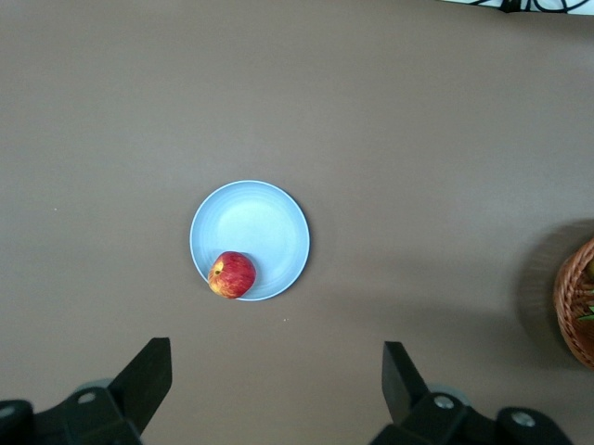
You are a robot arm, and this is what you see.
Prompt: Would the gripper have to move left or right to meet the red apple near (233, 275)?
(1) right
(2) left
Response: 2

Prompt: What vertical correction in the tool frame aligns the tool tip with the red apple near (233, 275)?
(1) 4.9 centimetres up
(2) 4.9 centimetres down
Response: 2

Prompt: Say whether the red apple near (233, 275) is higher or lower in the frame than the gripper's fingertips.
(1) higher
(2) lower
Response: 1

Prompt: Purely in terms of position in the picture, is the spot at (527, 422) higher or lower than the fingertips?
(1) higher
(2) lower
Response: 2

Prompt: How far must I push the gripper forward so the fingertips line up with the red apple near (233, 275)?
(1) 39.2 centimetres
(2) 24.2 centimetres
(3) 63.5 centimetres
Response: 1

